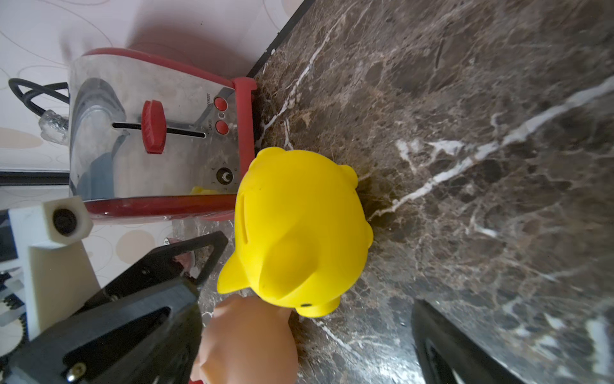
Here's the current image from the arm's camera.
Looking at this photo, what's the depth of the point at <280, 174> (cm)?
14.2 centimetres from the camera.
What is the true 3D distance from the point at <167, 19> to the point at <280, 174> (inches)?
Around 11.3 inches, point to point.
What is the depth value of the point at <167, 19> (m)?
Somewhere near 0.275 metres.
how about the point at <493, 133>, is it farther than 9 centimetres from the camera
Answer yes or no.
yes
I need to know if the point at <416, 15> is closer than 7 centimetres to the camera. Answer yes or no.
no
